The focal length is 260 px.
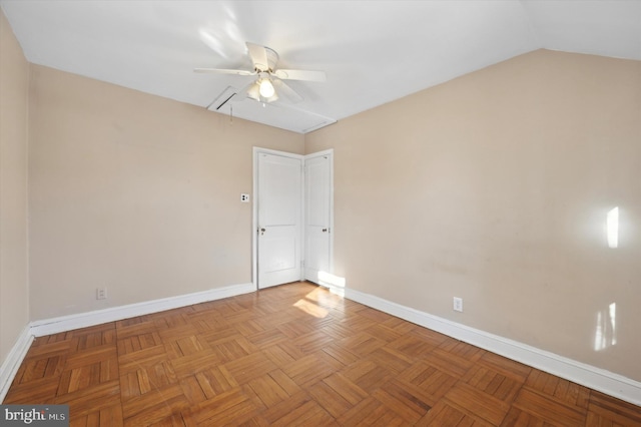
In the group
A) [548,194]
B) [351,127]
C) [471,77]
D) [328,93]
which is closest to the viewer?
[548,194]

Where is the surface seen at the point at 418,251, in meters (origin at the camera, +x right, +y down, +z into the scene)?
(1.05, 0.40, 2.76)

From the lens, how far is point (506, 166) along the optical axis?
2152 mm

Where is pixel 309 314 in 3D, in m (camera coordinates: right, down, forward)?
(-0.12, 1.16, 2.96)

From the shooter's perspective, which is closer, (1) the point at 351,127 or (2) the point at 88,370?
(2) the point at 88,370

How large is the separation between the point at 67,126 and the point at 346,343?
11.0ft

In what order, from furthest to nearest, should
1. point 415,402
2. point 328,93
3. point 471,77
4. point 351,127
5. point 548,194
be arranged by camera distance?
point 351,127 > point 328,93 > point 471,77 > point 548,194 > point 415,402

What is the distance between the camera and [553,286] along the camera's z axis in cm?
194

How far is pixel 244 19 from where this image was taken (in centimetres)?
173

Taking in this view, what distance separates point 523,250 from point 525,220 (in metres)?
0.24

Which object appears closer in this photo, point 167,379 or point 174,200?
point 167,379

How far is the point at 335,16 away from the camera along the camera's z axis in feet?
5.56

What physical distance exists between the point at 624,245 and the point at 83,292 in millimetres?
4463

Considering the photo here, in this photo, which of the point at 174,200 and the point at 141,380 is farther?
the point at 174,200

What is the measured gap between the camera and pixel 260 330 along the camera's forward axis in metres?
2.59

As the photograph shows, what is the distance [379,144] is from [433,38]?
4.38 feet

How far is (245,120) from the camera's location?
3652mm

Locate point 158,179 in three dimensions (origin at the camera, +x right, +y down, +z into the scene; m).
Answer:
(-1.86, -0.39, 2.96)

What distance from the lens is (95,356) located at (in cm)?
210

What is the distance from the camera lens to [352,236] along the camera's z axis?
3.48 meters

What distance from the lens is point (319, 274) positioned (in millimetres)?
3967

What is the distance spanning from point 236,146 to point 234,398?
292cm

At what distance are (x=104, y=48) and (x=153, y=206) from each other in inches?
60.2
